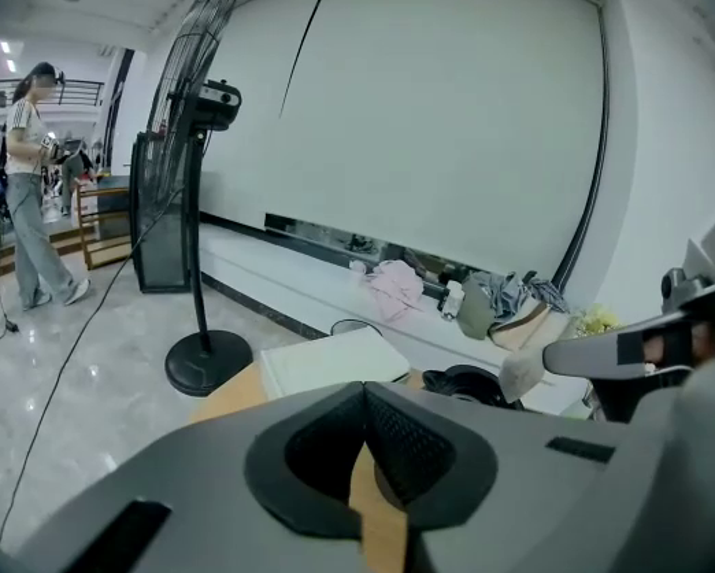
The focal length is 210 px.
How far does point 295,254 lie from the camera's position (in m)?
1.23

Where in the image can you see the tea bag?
[526, 373]

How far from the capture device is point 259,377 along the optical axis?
36.0 centimetres

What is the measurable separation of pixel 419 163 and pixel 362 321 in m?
0.76

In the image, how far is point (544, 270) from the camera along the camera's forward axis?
29.87 inches

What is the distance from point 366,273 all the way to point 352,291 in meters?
0.17

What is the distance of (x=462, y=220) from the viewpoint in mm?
829

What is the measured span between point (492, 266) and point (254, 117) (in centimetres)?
158.9

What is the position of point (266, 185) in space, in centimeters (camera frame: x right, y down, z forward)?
(-54.4, -59.8, 110.3)

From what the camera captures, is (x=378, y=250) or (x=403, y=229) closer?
(x=403, y=229)

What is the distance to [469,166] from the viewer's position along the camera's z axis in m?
0.74

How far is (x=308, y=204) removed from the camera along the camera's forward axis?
3.451ft

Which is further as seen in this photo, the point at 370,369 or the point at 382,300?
the point at 382,300

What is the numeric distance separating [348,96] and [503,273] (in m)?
1.13

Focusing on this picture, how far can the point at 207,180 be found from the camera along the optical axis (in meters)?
1.26

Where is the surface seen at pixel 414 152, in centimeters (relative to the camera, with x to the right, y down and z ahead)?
(24.9, -59.5, 80.3)

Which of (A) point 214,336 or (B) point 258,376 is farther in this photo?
(A) point 214,336

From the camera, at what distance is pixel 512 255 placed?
2.610 ft
